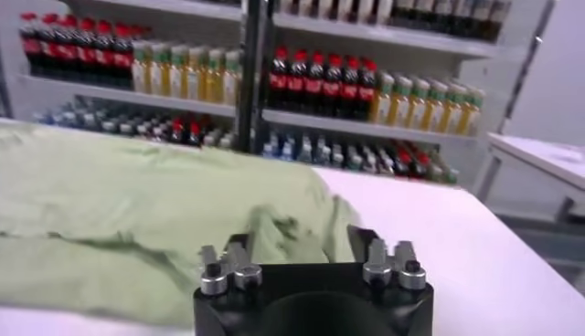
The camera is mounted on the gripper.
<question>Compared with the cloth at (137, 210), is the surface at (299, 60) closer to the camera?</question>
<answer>no</answer>
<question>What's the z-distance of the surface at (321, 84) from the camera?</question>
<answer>1.21 meters</answer>
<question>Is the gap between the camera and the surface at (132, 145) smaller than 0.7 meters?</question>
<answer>yes</answer>
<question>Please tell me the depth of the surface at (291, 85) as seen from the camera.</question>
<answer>1.21 meters</answer>
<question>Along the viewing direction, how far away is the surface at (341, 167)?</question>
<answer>1.31 meters</answer>
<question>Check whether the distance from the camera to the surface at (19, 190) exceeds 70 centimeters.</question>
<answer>no</answer>
